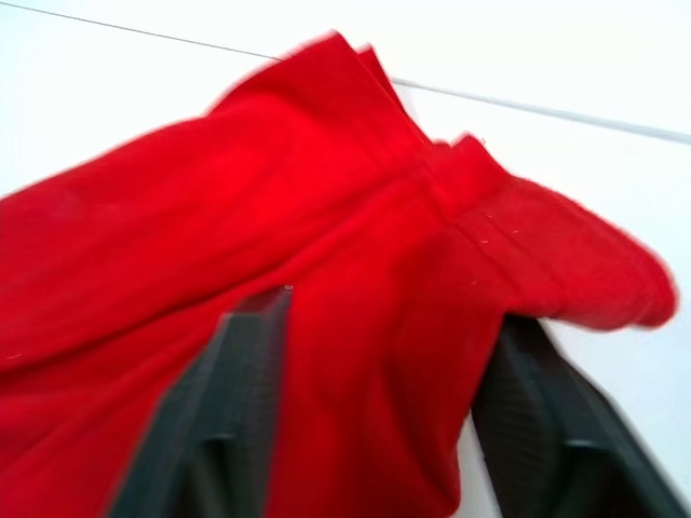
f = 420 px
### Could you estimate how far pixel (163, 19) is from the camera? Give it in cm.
From the viewpoint of this photo, pixel (163, 19) is 22.3 centimeters away.

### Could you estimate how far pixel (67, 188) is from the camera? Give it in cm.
From the viewpoint of this photo, pixel (67, 188) is 13.6 centimeters away.

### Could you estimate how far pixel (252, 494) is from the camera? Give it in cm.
From the viewpoint of this photo, pixel (252, 494) is 6.4 centimeters away.

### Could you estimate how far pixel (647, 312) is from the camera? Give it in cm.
From the viewpoint of this photo, pixel (647, 312) is 7.1 centimeters away.

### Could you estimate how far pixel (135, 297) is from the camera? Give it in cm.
From the viewpoint of this photo, pixel (135, 297) is 11.8 centimeters away.

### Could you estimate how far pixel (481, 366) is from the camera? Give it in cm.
From the viewpoint of this photo, pixel (481, 366) is 6.6 centimeters away.

